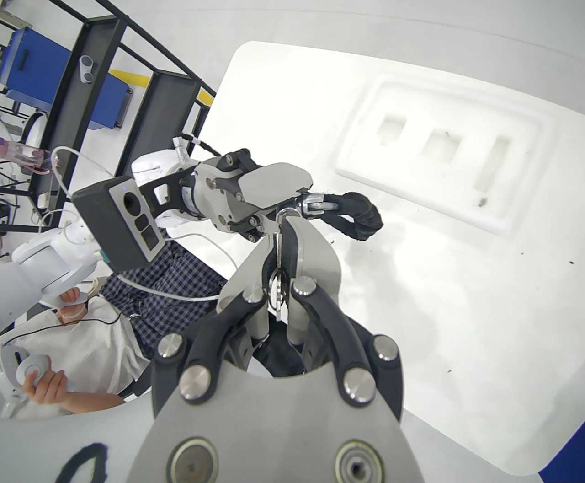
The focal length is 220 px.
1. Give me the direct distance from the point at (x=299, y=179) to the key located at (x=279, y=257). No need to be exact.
3 inches
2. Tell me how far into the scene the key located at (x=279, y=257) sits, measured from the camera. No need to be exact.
5 inches
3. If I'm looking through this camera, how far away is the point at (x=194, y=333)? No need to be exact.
3 inches
